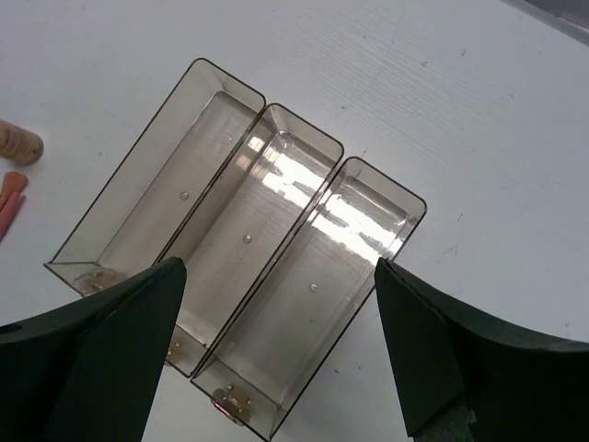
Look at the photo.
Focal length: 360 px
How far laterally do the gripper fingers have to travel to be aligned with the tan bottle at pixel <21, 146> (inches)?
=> The off-center distance of the tan bottle at pixel <21, 146> from the gripper centerline is 10.7 inches left.
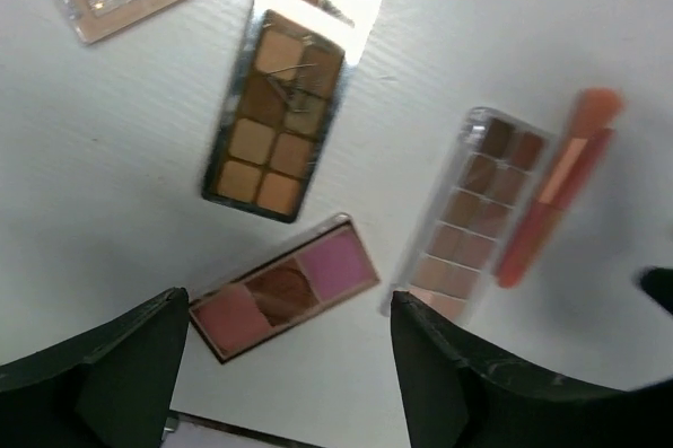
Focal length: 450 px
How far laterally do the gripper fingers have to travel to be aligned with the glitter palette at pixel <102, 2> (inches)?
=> The off-center distance of the glitter palette at pixel <102, 2> from the gripper centerline is 3.2 inches left.
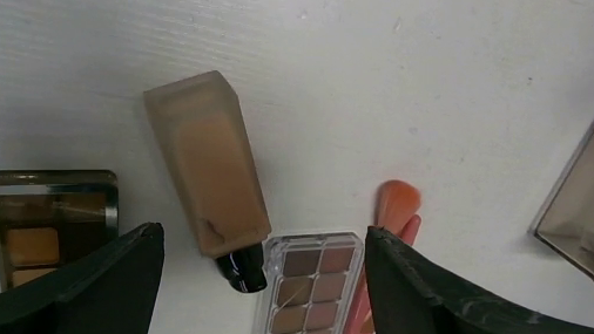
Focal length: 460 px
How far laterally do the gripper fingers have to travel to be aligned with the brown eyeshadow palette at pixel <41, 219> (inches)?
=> The off-center distance of the brown eyeshadow palette at pixel <41, 219> from the gripper centerline is 3.6 inches left.
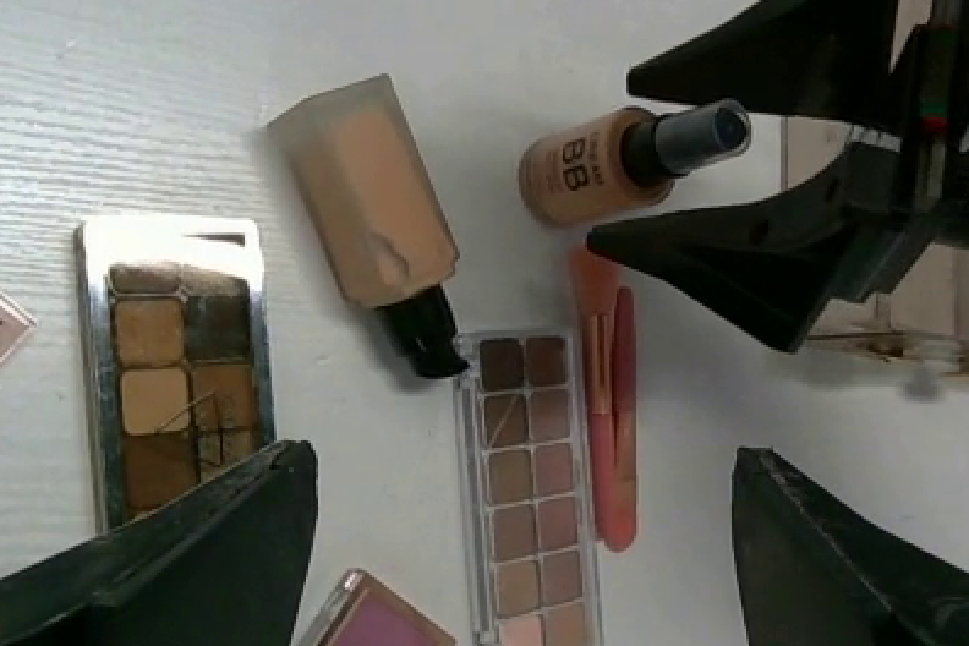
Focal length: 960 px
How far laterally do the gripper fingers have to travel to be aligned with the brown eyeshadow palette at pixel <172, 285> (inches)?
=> The off-center distance of the brown eyeshadow palette at pixel <172, 285> from the gripper centerline is 4.4 inches left.
